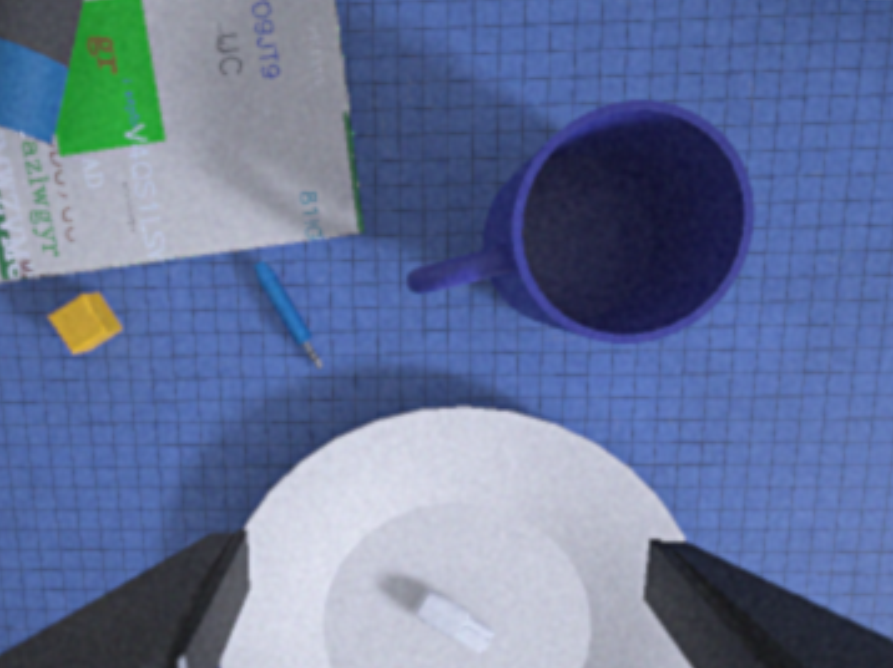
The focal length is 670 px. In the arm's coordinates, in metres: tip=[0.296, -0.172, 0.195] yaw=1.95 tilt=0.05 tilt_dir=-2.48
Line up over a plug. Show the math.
Plug: pixel (285, 310)
Spot straight below the gripper: (418, 387)
Offset right in the picture ≈ -0.061 m
Offset up in the picture ≈ 0.035 m
Picture right, in the arm's axes = (cos(yaw), sin(yaw)) = (cos(1.95), sin(1.95)) = (-0.370, 0.929)
Picture up, in the arm's axes = (-sin(yaw), cos(yaw)) = (-0.929, -0.370)
Move = offset right · picture right + offset up · picture up = -0.061 · (-0.370, 0.929) + 0.035 · (-0.929, -0.370) = (-0.010, -0.070) m
Target = tip + move = (0.296, -0.172) + (-0.010, -0.070) = (0.286, -0.242) m
Distance to move = √((-0.010)² + (-0.070)²) = 0.071 m
Lined up to begin with (within 0.02 m)? 0.071 ≥ 0.02, so no
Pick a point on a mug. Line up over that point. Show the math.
Mug: pixel (614, 225)
Spot straight below the gripper: (418, 387)
Offset right in the picture ≈ 0.083 m
Offset up in the picture ≈ 0.074 m
Picture right, in the arm's axes = (cos(yaw), sin(yaw)) = (cos(1.95), sin(1.95)) = (-0.370, 0.929)
Picture up, in the arm's axes = (-sin(yaw), cos(yaw)) = (-0.929, -0.370)
Move = offset right · picture right + offset up · picture up = 0.083 · (-0.370, 0.929) + 0.074 · (-0.929, -0.370) = (-0.099, 0.050) m
Target = tip + move = (0.296, -0.172) + (-0.099, 0.050) = (0.197, -0.122) m
Distance to move = √((-0.099)² + 0.050²) = 0.111 m
Lined up to begin with (within 0.02 m)? 0.111 ≥ 0.02, so no
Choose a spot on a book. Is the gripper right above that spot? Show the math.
Book: pixel (153, 73)
Spot straight below the gripper: (418, 387)
Offset right in the picture ≈ -0.115 m
Offset up in the picture ≈ 0.133 m
Picture right, in the arm's axes = (cos(yaw), sin(yaw)) = (cos(1.95), sin(1.95)) = (-0.370, 0.929)
Picture up, in the arm's axes = (-sin(yaw), cos(yaw)) = (-0.929, -0.370)
Move = offset right · picture right + offset up · picture up = -0.115 · (-0.370, 0.929) + 0.133 · (-0.929, -0.370) = (-0.081, -0.156) m
Target = tip + move = (0.296, -0.172) + (-0.081, -0.156) = (0.215, -0.328) m
Distance to move = √((-0.081)² + (-0.156)²) = 0.176 m
Lined up (within 0.02 m)? 0.176 ≥ 0.02, so no
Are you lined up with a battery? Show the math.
Battery: pixel (23, 46)
Spot straight below the gripper: (418, 387)
Offset right in the picture ≈ -0.153 m
Offset up in the picture ≈ 0.134 m
Picture right, in the arm's axes = (cos(yaw), sin(yaw)) = (cos(1.95), sin(1.95)) = (-0.370, 0.929)
Picture up, in the arm's axes = (-sin(yaw), cos(yaw)) = (-0.929, -0.370)
Move = offset right · picture right + offset up · picture up = -0.153 · (-0.370, 0.929) + 0.134 · (-0.929, -0.370) = (-0.068, -0.192) m
Target = tip + move = (0.296, -0.172) + (-0.068, -0.192) = (0.228, -0.364) m
Distance to move = √((-0.068)² + (-0.192)²) = 0.204 m
Lined up (within 0.02 m)? 0.204 ≥ 0.02, so no
